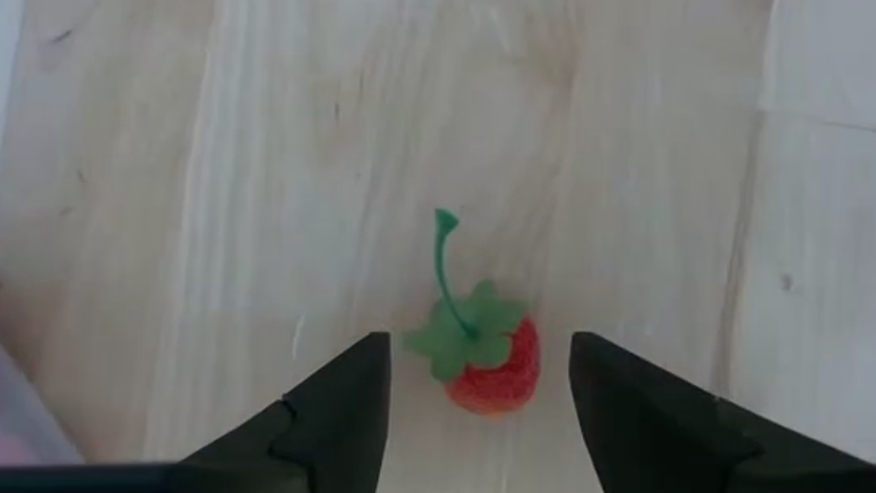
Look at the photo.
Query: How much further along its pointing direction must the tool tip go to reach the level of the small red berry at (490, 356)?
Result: approximately 0.8 centimeters
